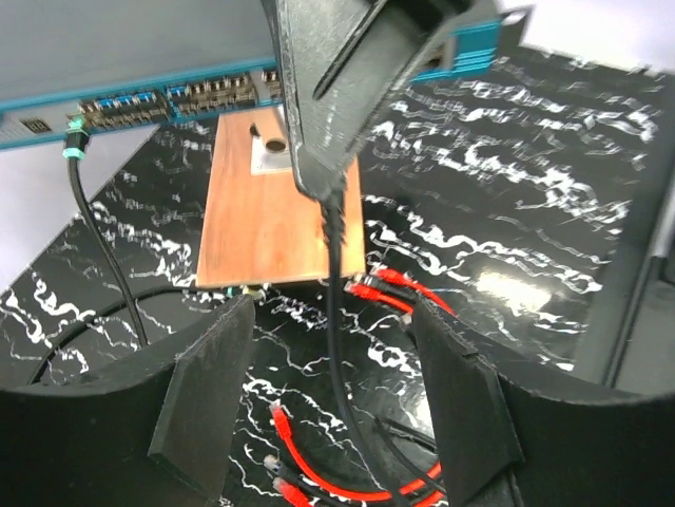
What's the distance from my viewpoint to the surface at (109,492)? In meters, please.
Approx. 0.063 m.

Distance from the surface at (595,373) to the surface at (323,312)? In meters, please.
Approx. 0.311 m.

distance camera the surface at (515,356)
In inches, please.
Approx. 3.7 in.

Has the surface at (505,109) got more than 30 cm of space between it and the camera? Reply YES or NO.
YES.

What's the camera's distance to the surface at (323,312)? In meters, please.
Approx. 0.509 m.

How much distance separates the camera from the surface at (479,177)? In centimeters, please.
Approx. 56.9 cm.

